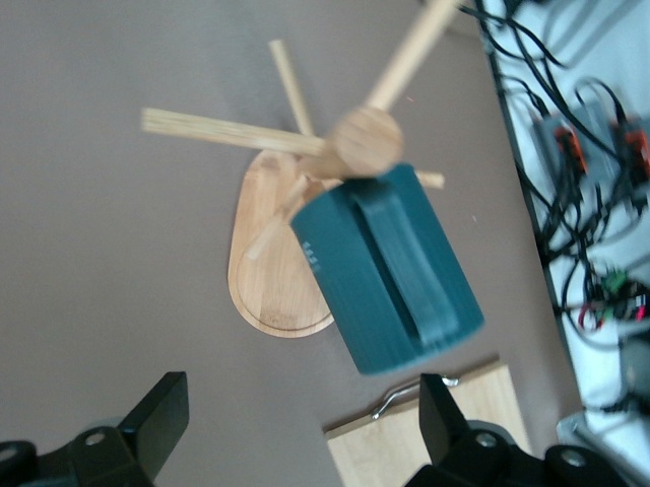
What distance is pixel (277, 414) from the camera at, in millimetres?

467 mm

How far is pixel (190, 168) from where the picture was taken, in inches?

16.1 in

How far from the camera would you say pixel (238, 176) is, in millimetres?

417 mm

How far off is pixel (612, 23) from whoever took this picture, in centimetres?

45.3 cm

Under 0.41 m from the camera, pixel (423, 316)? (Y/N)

Y

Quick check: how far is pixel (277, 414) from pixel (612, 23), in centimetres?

60.2 cm

